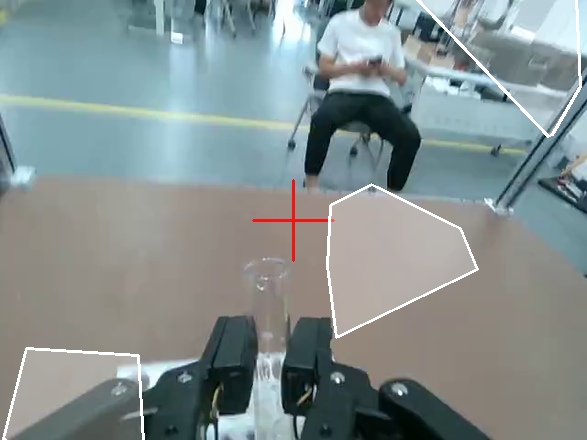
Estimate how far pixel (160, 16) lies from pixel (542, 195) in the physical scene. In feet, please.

14.2 ft

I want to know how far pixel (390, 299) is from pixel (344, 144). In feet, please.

7.7 ft

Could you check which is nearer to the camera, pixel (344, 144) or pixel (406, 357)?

Pixel (406, 357)

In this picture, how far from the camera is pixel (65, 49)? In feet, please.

10.4 ft

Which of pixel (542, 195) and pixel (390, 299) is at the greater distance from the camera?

Pixel (542, 195)

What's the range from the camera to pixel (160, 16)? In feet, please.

13.3 ft

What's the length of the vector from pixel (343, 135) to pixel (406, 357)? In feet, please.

8.6 ft

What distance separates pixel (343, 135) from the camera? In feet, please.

9.7 ft

